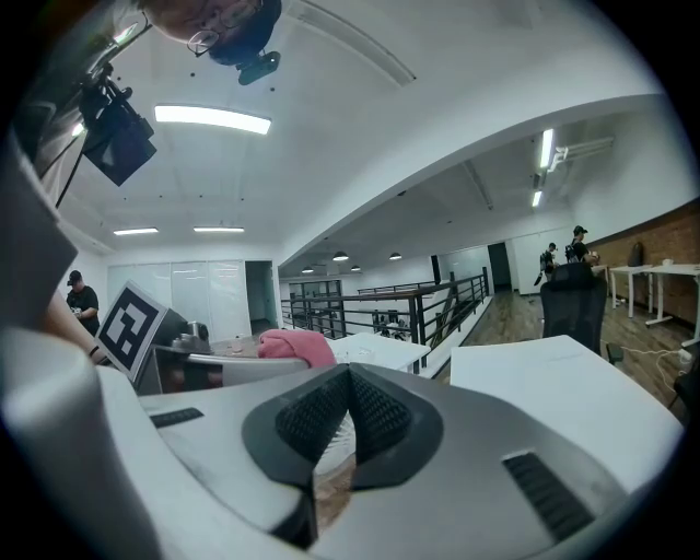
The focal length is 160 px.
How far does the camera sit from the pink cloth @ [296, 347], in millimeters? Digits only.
151
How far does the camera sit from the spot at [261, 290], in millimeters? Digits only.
5197
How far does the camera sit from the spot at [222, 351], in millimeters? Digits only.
2867
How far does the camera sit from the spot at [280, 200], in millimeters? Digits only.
3822
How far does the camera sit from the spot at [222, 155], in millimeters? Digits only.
2017
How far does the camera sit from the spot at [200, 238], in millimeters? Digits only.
3513
